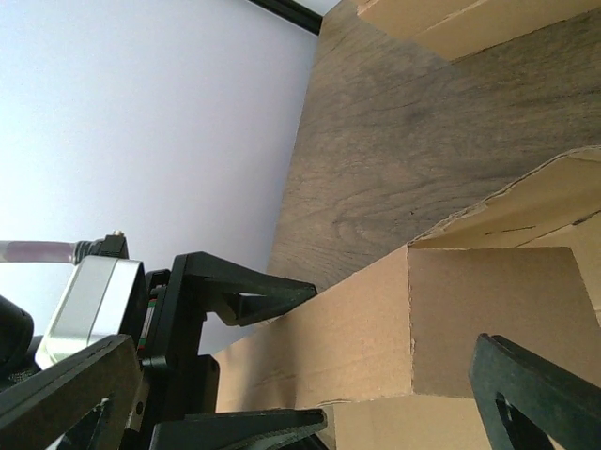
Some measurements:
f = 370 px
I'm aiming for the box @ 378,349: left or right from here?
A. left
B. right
B. right

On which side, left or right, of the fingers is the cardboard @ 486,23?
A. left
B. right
B. right

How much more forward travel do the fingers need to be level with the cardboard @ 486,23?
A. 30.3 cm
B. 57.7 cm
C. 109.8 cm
A. 30.3 cm

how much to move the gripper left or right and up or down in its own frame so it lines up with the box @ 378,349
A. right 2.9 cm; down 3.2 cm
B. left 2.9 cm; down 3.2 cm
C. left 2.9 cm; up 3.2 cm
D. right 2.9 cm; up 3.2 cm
A. right 2.9 cm; down 3.2 cm

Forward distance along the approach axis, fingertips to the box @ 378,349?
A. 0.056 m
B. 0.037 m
B. 0.037 m

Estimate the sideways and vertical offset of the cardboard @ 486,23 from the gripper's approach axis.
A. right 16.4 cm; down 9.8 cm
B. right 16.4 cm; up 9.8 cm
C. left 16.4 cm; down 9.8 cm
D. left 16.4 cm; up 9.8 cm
B. right 16.4 cm; up 9.8 cm

